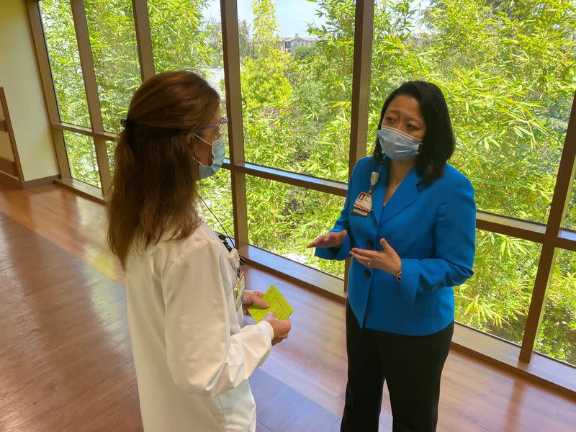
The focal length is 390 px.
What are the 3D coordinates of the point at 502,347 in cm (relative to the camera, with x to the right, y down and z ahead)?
(134, 82, 247)

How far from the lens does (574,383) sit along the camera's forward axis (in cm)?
219

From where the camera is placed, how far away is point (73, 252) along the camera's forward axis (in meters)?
3.98

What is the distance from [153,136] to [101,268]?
318cm

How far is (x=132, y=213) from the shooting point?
0.93 m

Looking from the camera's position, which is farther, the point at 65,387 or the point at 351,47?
the point at 351,47

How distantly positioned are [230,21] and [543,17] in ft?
7.28

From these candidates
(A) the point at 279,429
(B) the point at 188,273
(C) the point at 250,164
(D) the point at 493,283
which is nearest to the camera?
(B) the point at 188,273

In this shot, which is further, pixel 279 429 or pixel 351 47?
pixel 351 47

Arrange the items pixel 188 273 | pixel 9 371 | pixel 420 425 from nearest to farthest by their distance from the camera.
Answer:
pixel 188 273, pixel 420 425, pixel 9 371

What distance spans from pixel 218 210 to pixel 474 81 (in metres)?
3.07

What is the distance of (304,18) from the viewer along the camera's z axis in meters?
3.29

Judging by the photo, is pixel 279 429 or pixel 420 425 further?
pixel 279 429

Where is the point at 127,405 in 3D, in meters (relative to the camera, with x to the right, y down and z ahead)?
(-0.89, 1.04, 2.18)

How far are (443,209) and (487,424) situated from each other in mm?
1389

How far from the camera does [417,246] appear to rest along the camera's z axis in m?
1.35

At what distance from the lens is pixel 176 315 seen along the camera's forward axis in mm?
864

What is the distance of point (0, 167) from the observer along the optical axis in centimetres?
625

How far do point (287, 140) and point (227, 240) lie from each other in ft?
9.05

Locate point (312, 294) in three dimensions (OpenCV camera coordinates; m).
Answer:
(0.20, 0.64, 3.22)

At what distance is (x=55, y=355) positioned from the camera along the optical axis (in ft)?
8.35

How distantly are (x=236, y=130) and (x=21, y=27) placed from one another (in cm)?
427

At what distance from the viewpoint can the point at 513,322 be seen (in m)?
2.80
